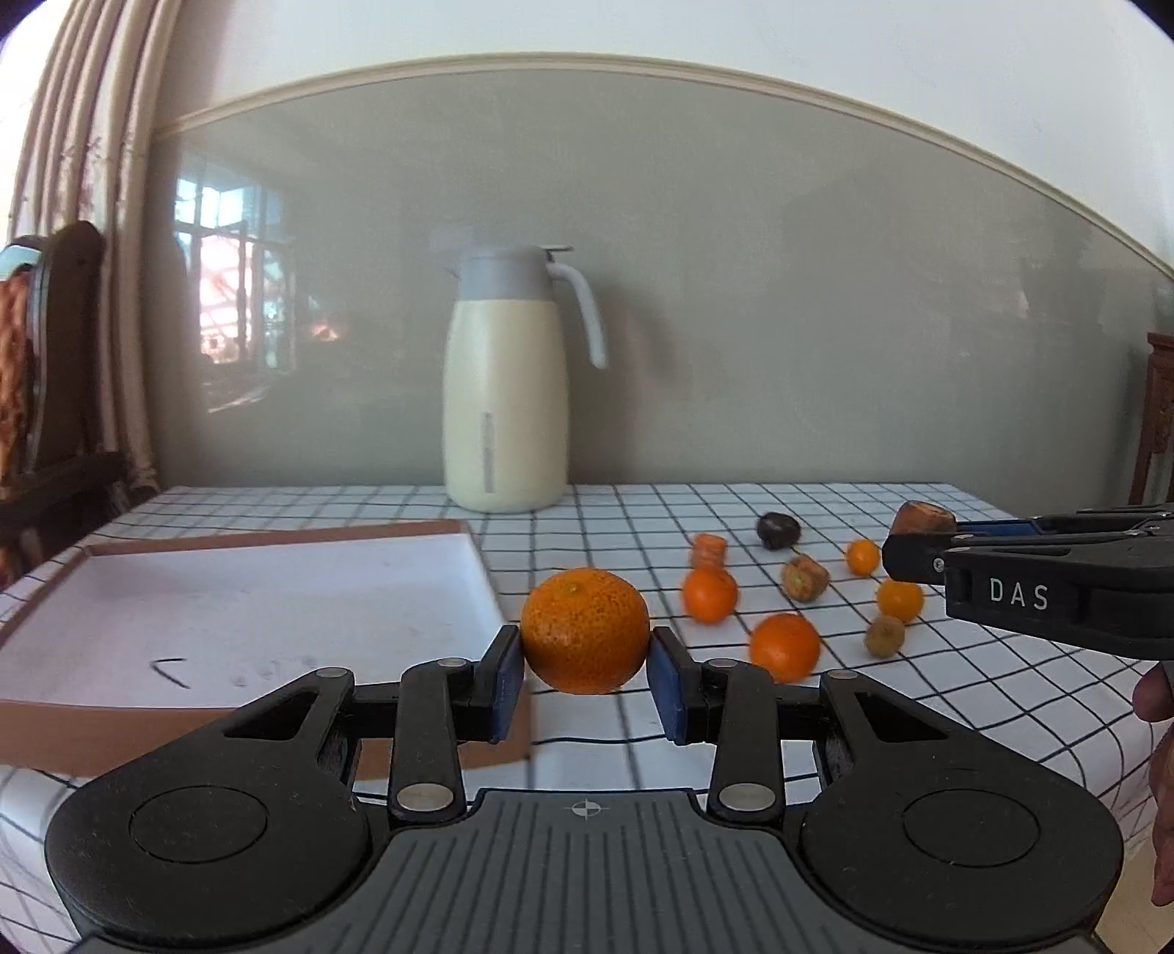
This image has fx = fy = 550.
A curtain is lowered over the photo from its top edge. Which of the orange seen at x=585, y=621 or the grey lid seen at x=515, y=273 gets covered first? the grey lid
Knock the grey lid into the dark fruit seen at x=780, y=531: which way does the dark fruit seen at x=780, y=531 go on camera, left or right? right
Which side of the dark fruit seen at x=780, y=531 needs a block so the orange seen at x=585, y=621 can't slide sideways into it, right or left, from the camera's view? left
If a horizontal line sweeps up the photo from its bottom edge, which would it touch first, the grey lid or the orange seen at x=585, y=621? the orange
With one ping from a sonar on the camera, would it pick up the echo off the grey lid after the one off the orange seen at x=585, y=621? yes
